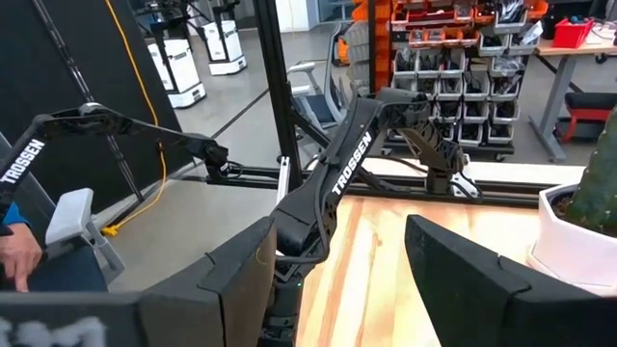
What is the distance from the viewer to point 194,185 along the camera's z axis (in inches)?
97.74

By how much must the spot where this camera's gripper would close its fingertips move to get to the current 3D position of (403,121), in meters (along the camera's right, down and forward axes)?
(0.124, -0.096, 0.340)

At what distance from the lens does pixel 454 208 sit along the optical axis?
0.72 m

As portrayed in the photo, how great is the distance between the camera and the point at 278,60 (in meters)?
0.66

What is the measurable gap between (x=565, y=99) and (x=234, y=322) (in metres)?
2.98

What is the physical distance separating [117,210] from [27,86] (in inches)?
36.30

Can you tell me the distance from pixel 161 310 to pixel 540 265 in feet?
2.19

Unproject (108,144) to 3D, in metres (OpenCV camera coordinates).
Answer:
(-1.364, -0.213, 2.102)

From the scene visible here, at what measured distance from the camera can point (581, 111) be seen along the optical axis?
2180 millimetres

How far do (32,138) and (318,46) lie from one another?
4319 mm

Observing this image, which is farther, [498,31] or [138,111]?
[138,111]

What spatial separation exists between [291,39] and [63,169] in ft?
13.11

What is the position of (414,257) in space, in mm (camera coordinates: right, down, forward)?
(32, 26, 97)

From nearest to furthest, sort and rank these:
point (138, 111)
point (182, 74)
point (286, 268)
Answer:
point (286, 268) < point (138, 111) < point (182, 74)

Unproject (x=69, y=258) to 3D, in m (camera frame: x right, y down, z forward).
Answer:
(-0.904, 0.313, 1.166)

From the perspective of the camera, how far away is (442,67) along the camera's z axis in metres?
2.10

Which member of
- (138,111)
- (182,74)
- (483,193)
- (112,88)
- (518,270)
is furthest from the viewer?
(182,74)

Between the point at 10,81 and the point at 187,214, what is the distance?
1192mm

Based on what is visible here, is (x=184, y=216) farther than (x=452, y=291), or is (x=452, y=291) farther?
(x=184, y=216)

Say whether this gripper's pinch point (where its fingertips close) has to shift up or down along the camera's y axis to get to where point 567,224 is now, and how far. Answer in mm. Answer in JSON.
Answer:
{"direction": "down", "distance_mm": 54}

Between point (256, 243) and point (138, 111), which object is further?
point (138, 111)

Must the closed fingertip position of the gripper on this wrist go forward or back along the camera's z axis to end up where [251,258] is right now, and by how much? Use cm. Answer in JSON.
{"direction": "back", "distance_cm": 3.4}

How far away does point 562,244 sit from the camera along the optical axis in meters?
0.48

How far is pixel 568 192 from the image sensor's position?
518 millimetres

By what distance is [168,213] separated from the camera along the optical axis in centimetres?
220.3

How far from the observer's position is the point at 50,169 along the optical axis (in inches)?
73.75

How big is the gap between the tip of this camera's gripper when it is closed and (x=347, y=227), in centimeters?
61.1
